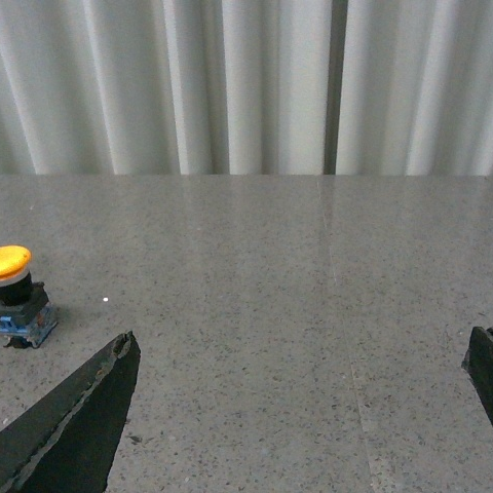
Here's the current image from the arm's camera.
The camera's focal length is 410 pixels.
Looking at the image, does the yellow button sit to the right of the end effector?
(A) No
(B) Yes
A
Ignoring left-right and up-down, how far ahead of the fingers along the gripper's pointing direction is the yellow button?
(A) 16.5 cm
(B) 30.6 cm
A
